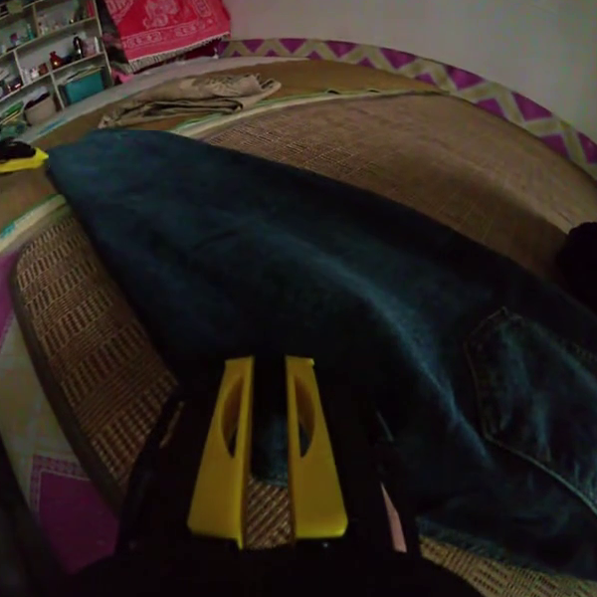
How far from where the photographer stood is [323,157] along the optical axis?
474 mm

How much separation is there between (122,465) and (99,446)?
1.14 inches

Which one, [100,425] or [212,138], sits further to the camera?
[212,138]

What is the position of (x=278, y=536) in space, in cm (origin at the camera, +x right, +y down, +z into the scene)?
(-1.1, 15.0, 13.7)

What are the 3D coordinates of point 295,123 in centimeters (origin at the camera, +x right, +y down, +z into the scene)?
(-0.1, -40.4, 60.1)

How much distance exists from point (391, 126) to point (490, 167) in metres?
0.258

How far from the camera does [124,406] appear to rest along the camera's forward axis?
191mm

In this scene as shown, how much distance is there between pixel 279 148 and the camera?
494mm

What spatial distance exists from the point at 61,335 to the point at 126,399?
0.126m

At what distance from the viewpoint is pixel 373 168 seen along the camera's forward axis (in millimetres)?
459

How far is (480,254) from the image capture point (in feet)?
0.980

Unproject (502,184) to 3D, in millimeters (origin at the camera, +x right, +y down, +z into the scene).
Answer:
(444, -271, 518)

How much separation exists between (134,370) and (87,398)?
53 mm

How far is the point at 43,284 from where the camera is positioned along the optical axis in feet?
0.925

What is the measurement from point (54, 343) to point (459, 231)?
51.5 cm

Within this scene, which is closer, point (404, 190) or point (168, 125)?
point (404, 190)

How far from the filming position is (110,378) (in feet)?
0.677

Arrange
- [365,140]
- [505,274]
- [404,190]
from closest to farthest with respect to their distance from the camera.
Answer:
[505,274]
[404,190]
[365,140]

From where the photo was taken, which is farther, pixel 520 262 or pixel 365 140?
pixel 365 140

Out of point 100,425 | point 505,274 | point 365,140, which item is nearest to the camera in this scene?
point 100,425

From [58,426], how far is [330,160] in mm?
525

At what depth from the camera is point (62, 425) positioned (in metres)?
0.176

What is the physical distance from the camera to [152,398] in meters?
0.196
